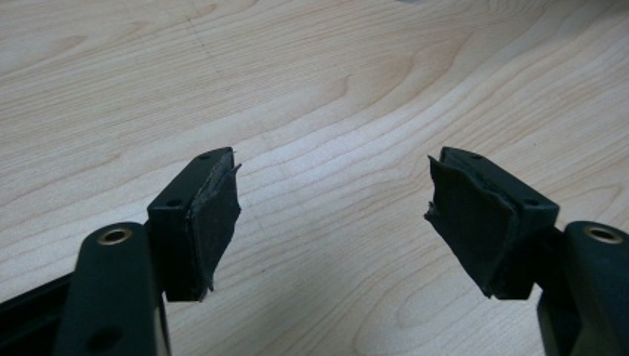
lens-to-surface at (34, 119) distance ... 164 mm.
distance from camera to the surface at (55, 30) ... 196 mm.
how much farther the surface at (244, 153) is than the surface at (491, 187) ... 84 mm.
